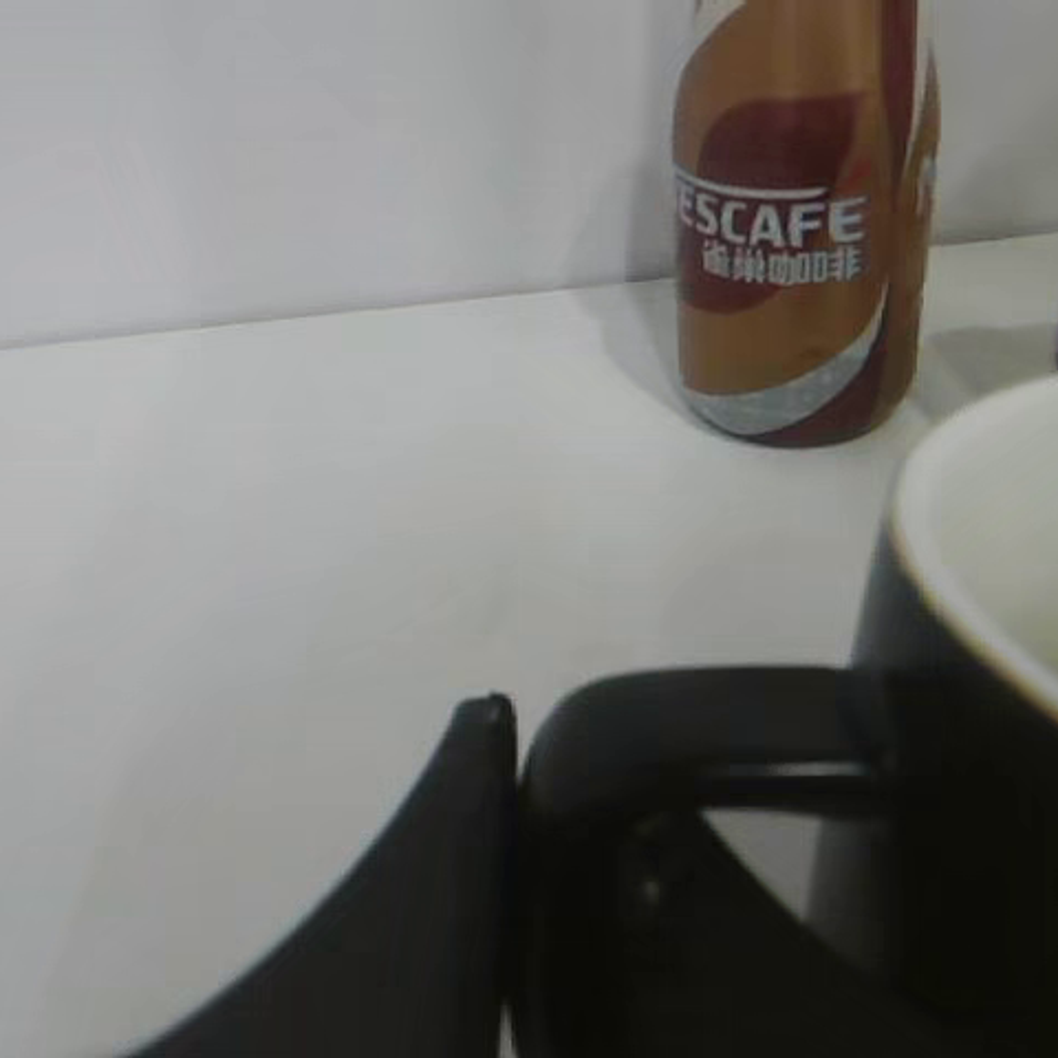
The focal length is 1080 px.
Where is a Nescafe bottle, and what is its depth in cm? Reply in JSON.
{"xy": [810, 98], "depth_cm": 21.1}
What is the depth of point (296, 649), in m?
0.22
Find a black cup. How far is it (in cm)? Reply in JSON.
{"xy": [1010, 761], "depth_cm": 7.2}
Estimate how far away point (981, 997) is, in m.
0.08
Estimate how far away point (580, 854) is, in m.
0.08
